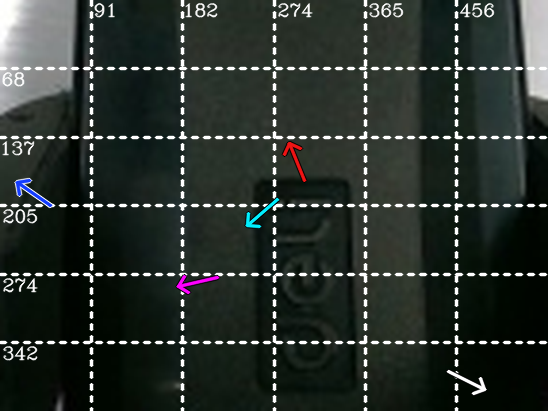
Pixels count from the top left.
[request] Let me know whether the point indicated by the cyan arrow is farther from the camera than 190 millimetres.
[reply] no
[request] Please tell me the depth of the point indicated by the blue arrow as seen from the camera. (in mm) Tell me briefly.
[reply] That's 73 millimetres.
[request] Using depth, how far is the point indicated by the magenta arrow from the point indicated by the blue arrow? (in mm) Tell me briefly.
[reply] About 18 millimetres, straight-line.
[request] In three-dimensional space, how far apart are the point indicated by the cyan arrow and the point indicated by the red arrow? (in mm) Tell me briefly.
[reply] Around 9 millimetres.
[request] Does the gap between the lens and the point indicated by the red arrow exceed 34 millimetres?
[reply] yes
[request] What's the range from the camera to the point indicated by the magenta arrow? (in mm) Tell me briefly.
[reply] I'd say 79 millimetres.
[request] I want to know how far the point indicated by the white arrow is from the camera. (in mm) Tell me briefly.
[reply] It's about 80 millimetres away.
